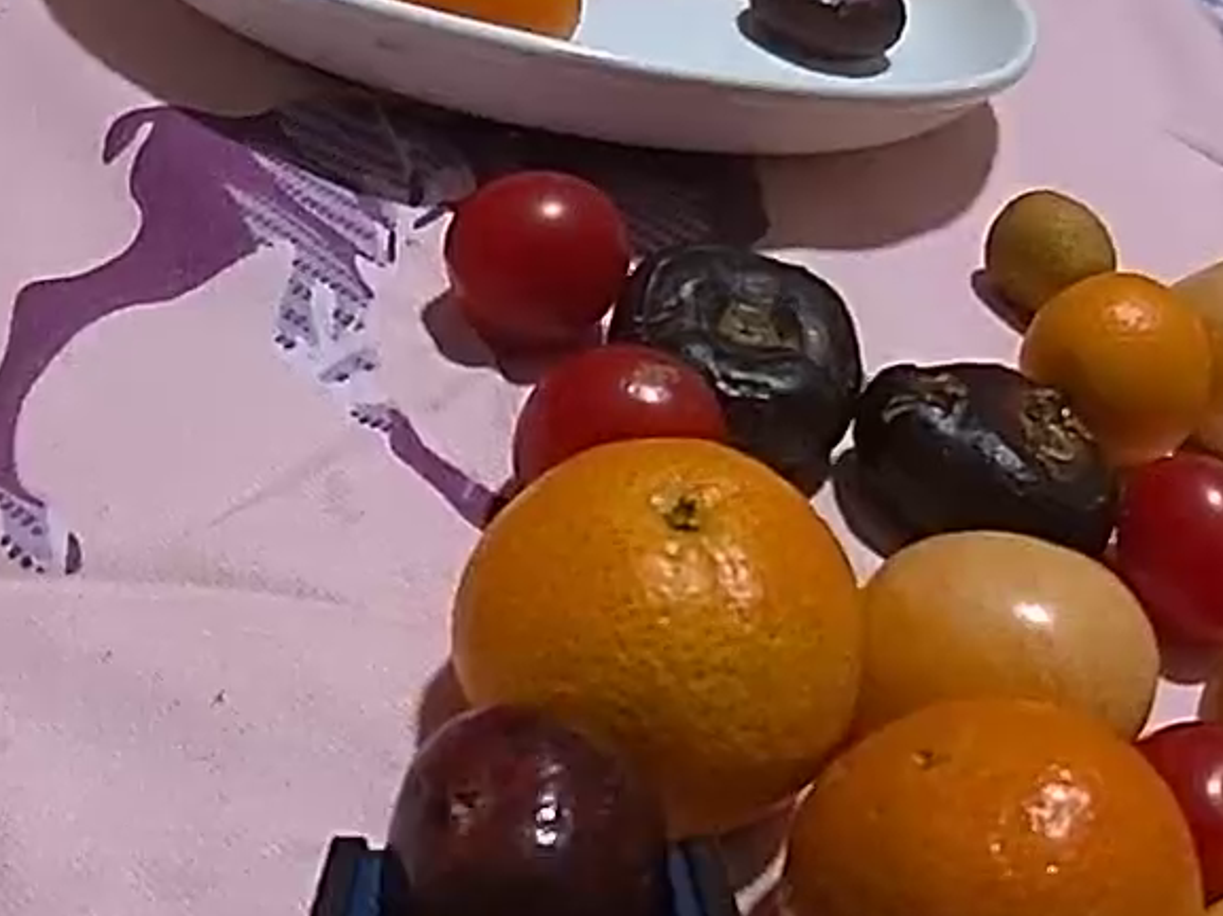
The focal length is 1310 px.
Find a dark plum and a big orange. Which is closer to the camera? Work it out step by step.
Dark plum: pixel (528, 904), depth ≈ 10.7 cm
Big orange: pixel (660, 628), depth ≈ 13.2 cm
Depths: 10.7 < 13.2
Answer: dark plum
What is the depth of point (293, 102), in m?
0.258
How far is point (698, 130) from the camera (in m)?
0.242
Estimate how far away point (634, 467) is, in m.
0.144
